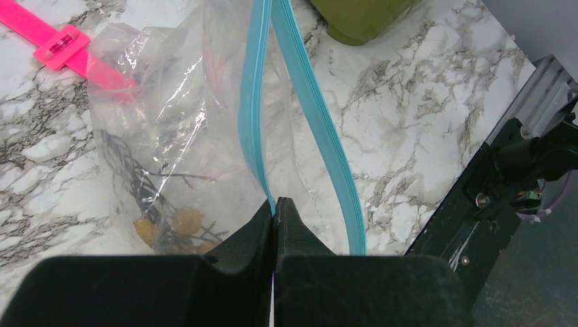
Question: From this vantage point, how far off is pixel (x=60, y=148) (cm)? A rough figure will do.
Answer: 29cm.

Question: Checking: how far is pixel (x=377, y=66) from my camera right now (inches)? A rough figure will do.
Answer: 18in.

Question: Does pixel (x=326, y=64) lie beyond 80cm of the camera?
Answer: No.

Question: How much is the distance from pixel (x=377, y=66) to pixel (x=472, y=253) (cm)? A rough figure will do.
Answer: 31cm.

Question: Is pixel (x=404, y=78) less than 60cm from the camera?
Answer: Yes.

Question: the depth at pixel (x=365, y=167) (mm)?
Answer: 401mm.

